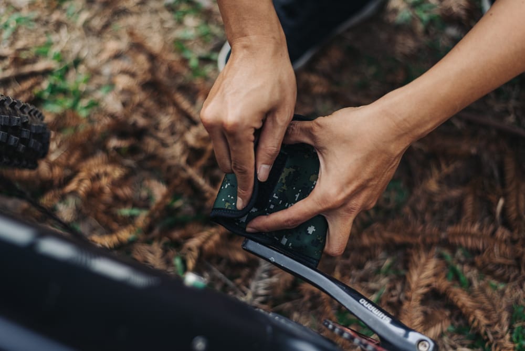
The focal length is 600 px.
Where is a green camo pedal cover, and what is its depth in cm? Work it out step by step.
Pixel: (279, 198)
Endpoints: (276, 249), (294, 115)
Span in the image = √((294 - 276)² + (249 - 115)²) = 135 px
Physical span ≈ 13.0 cm
Distance from the camera = focal length × physical span / span in the image = 600 × 13.0 / 135 = 57.8 cm
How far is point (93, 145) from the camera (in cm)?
77.2
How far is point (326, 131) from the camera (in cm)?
55.6
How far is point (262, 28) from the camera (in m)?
0.558
